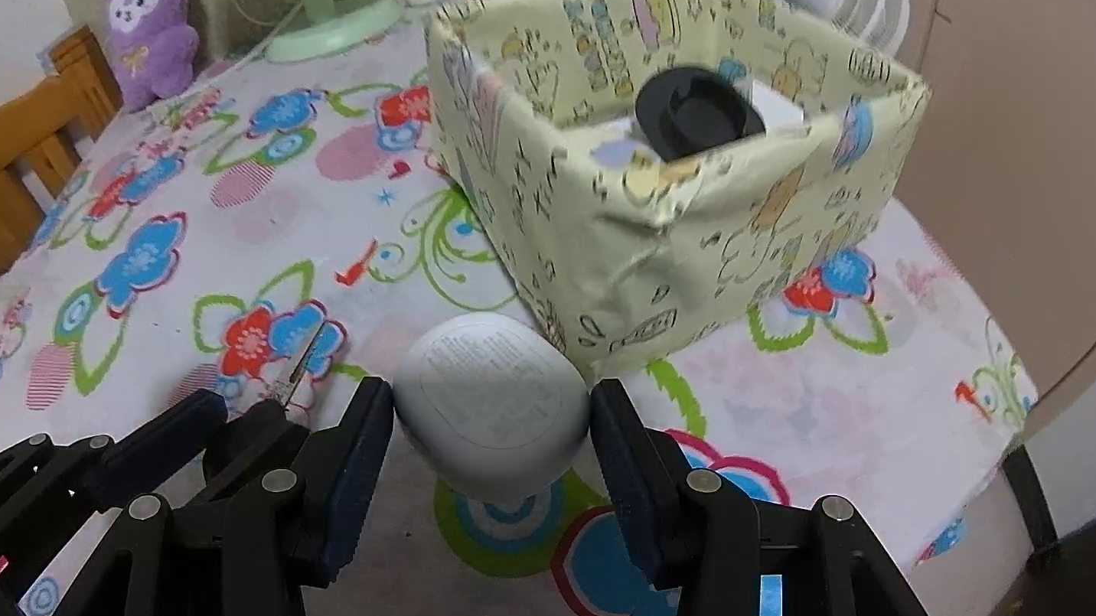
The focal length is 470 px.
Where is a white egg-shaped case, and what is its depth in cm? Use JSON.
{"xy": [493, 412], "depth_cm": 10.9}
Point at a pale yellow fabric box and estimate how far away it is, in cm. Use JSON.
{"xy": [725, 236], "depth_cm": 11.7}
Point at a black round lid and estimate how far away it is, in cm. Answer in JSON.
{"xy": [698, 114], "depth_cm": 19.5}
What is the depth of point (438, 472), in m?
0.11
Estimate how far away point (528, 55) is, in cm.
21.5
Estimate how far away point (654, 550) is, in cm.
6.6
